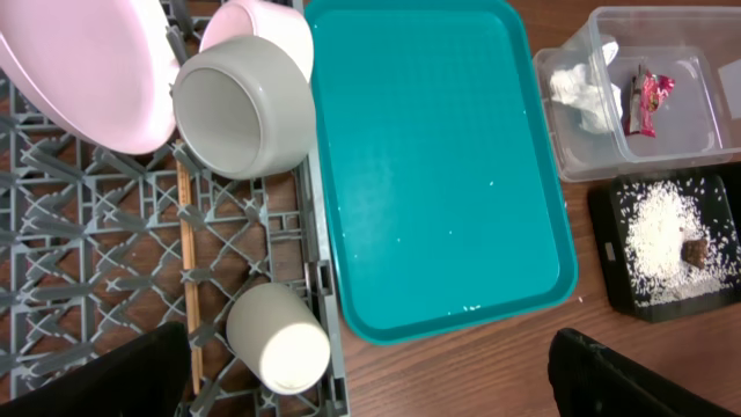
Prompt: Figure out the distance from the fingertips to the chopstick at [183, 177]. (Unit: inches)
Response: 12.9 in, roughly.

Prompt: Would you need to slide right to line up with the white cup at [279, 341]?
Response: No.

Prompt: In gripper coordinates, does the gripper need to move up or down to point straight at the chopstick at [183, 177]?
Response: In the gripper's own frame, the vertical direction toward the chopstick at [183, 177] is down.

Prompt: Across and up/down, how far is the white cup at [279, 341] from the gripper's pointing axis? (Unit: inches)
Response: Shift 2.7 in to the left and 5.5 in down.

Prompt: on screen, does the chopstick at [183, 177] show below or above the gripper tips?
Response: In the shot, the chopstick at [183, 177] is above the gripper tips.

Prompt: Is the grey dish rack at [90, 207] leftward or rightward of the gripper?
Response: The grey dish rack at [90, 207]? left.

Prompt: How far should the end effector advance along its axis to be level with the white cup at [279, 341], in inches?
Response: Still 5.4 in.

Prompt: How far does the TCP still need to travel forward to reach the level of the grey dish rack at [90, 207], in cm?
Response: About 24.6 cm, forward only.

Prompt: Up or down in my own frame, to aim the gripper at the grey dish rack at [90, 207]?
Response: Go down.

